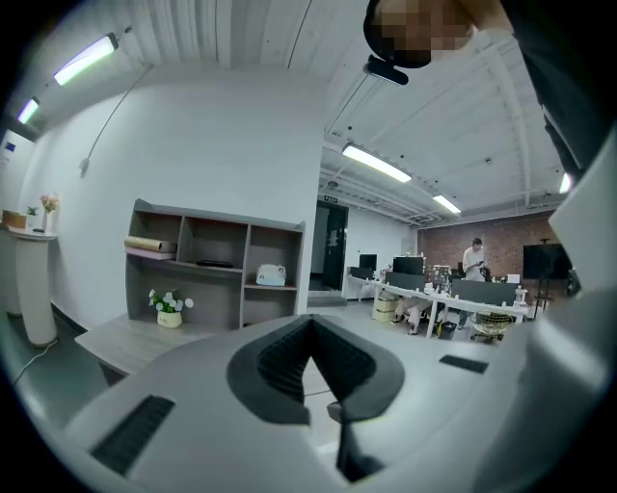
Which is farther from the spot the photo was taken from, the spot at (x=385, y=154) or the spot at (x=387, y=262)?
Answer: the spot at (x=387, y=262)
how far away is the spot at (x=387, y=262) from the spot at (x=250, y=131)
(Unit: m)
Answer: about 4.51m
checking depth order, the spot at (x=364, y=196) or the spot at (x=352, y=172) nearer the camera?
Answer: the spot at (x=352, y=172)
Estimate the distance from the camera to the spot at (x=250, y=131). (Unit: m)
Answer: about 0.70m
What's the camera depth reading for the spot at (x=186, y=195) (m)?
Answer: about 0.60m
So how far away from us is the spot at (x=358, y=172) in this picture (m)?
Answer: about 2.57m
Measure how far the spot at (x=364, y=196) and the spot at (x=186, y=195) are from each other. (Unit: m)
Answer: about 3.72m
